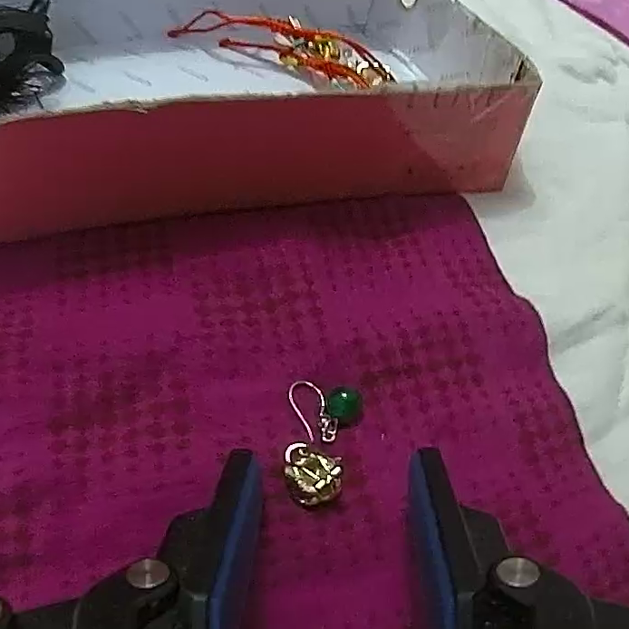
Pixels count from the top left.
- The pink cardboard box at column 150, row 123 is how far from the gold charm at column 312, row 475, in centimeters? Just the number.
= 10
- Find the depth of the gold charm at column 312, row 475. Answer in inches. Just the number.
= 5
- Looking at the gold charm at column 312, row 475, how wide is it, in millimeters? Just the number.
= 13
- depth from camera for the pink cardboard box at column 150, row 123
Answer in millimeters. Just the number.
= 136
